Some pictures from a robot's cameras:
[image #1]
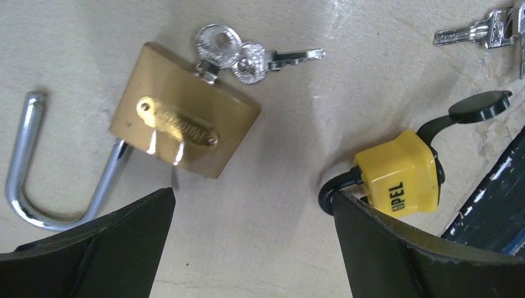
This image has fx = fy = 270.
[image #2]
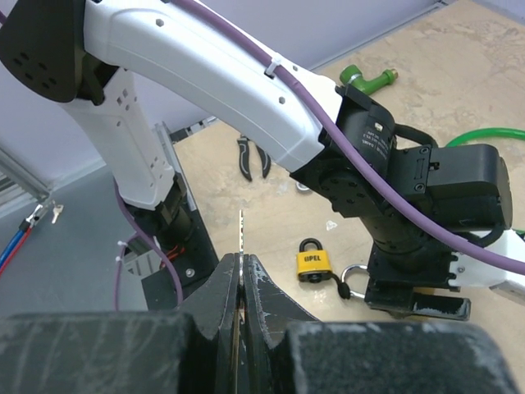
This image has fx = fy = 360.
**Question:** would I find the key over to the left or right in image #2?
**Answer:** Left

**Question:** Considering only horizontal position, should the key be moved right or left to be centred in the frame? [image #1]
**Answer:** Left

